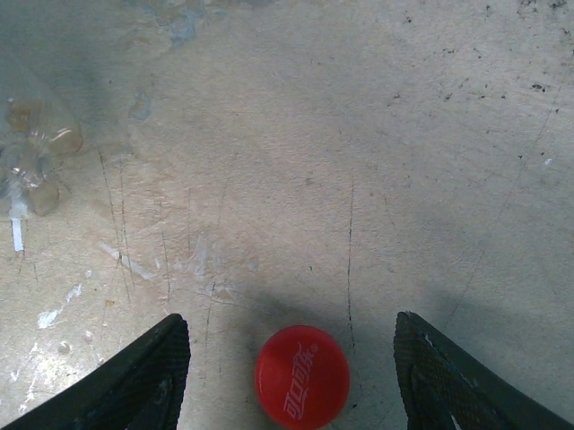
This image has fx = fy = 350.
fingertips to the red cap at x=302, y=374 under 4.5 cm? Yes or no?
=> yes
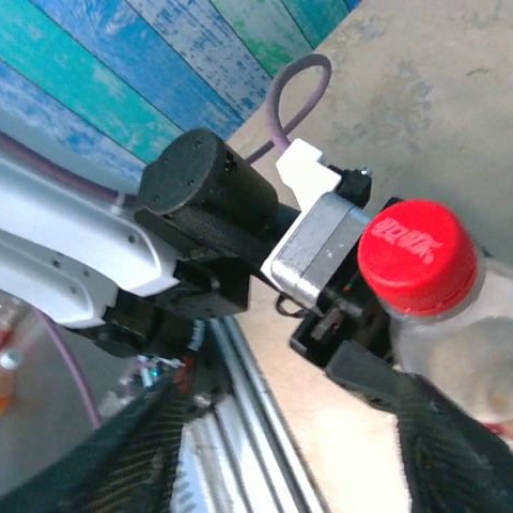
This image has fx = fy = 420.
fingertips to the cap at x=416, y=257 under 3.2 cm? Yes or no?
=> no
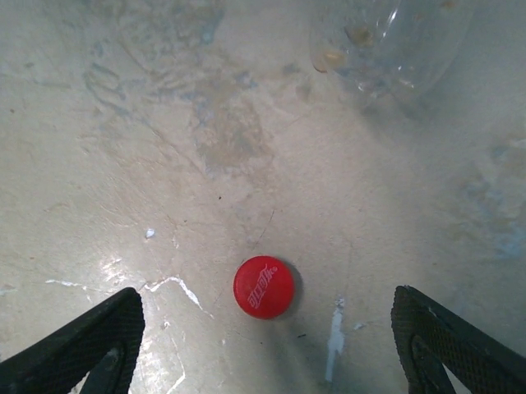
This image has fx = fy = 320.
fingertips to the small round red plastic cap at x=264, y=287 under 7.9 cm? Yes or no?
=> yes
